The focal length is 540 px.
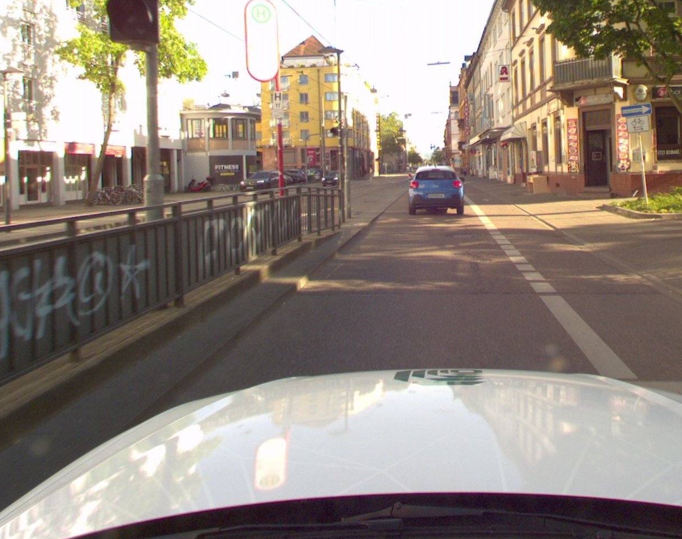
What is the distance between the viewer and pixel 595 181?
1969 centimetres

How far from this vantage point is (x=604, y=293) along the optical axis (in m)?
6.17

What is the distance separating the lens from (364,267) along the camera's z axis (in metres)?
8.40

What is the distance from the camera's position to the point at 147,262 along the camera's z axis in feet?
16.0

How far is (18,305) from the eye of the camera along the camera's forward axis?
140 inches

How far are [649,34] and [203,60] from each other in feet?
97.2

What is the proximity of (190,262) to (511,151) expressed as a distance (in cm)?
3391

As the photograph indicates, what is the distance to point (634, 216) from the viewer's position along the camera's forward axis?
13085mm

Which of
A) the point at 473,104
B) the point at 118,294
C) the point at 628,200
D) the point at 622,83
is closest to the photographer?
the point at 118,294

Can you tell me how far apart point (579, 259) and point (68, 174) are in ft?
119

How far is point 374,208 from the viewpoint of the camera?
1933 cm

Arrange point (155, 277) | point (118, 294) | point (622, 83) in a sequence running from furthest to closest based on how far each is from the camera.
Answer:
point (622, 83) > point (155, 277) > point (118, 294)

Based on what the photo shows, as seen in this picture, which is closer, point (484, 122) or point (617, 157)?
point (617, 157)

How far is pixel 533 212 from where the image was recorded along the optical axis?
52.7 ft

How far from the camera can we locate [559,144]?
21.6 meters

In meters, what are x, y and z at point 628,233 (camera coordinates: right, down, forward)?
(6.06, -0.66, 10.62)

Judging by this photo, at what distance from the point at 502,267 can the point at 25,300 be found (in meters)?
6.17

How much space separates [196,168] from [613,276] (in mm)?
42340

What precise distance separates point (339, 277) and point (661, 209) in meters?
9.78

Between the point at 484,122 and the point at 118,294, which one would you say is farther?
the point at 484,122

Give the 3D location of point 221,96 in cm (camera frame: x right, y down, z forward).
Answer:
(-573, -836, 2666)

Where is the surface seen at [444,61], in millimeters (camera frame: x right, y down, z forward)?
(7059, -13920, 34610)

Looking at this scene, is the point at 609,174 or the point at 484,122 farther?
the point at 484,122
